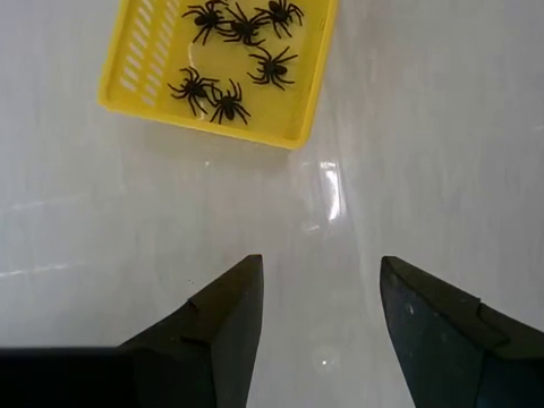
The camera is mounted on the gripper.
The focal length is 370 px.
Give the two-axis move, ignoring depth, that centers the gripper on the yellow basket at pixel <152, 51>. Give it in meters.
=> Translate 0.095 m to the left and 0.069 m up.
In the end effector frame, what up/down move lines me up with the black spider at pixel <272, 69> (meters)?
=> A correction of 0.059 m up.
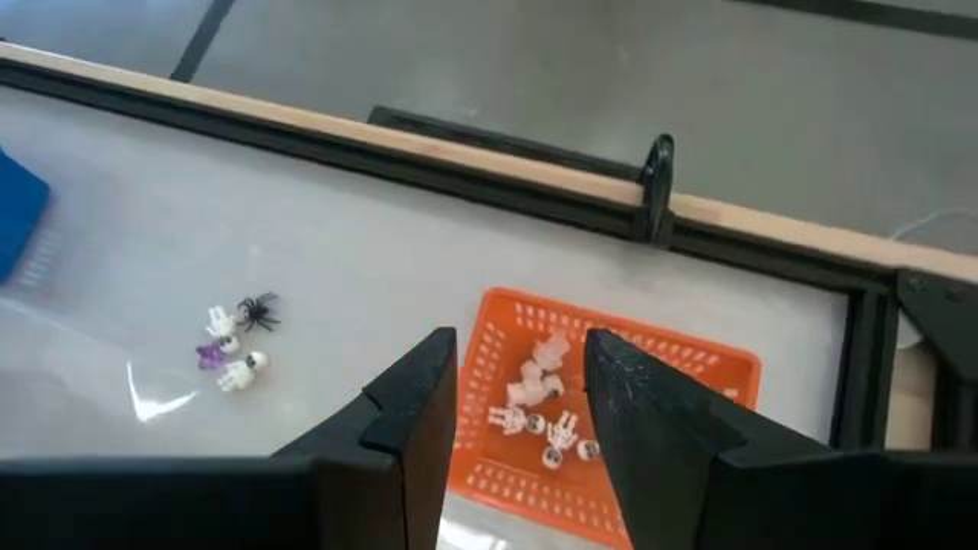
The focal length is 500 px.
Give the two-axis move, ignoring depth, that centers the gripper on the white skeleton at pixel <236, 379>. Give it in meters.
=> Translate 0.181 m to the left and 0.132 m down.
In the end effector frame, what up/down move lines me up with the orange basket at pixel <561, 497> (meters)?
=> A correction of 0.169 m down.
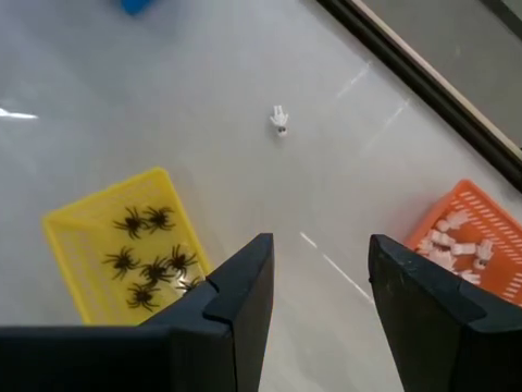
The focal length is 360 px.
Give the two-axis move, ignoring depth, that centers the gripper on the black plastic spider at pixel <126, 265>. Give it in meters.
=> Translate 0.181 m to the left and 0.135 m down.
